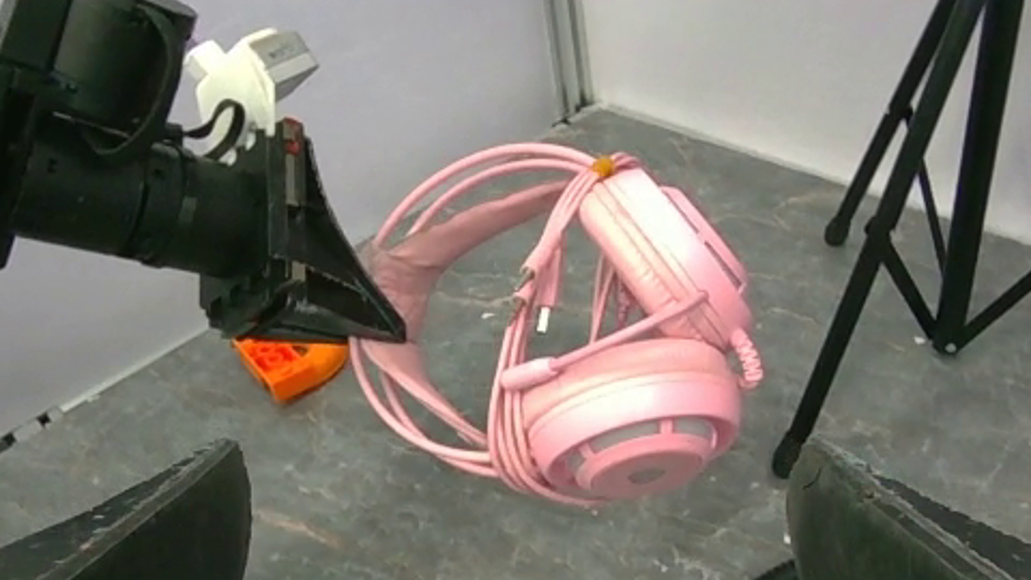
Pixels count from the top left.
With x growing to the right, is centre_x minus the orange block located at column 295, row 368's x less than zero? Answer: No.
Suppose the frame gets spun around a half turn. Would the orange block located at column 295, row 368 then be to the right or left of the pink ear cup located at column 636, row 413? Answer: Right.
